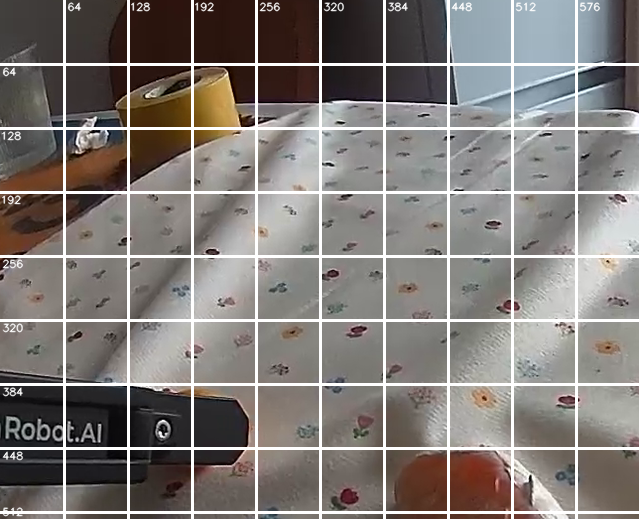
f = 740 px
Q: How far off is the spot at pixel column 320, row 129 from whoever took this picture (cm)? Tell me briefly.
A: Depth: 46.9 cm.
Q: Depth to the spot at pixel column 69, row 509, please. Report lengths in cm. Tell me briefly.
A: Estimated at 21.3 cm.
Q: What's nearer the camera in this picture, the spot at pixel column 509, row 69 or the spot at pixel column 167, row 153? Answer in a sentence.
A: The spot at pixel column 167, row 153 is nearer.
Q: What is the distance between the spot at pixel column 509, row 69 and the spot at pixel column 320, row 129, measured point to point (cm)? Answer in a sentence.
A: I get 59.4 cm.
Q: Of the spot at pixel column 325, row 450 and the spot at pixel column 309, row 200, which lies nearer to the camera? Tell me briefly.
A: Should be the spot at pixel column 325, row 450.
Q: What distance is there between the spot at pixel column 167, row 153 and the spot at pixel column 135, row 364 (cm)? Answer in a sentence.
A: The distance is about 24.4 cm.
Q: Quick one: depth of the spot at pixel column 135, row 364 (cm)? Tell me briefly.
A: Close to 26.5 cm.
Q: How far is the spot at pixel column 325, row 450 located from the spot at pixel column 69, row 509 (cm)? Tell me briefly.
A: About 8.4 cm apart.
